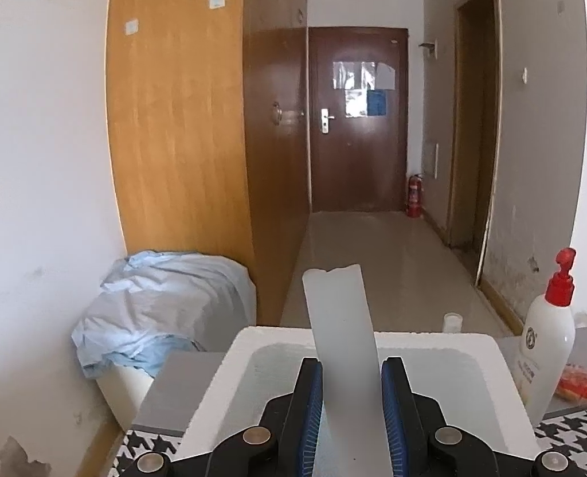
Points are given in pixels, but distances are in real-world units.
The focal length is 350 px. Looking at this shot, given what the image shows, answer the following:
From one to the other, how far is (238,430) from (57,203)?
3.764 feet

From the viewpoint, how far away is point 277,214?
6.213 feet

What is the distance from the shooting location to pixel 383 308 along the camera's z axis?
1.92m

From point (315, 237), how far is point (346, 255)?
1.689 feet

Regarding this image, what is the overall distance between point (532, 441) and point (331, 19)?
12.677 feet

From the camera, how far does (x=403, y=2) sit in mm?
2987

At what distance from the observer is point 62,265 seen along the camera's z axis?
101.5cm

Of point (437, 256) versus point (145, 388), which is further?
point (437, 256)

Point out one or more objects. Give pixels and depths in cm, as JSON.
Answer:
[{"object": "white strip", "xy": [348, 394], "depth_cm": 11.2}, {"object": "white foam box", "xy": [492, 365], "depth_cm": 17.9}]

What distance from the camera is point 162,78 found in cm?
117.3

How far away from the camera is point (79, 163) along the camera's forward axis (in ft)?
3.62

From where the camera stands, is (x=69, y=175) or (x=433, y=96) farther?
(x=433, y=96)

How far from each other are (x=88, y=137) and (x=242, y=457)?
138.7 cm

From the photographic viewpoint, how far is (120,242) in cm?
138.0

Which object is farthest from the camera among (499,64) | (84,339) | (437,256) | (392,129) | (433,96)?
(392,129)

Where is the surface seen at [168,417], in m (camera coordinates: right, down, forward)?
(-0.155, 0.202, 0.359)

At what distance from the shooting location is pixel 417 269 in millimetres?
2356

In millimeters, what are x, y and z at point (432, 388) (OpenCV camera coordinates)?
(92, 100, 208)
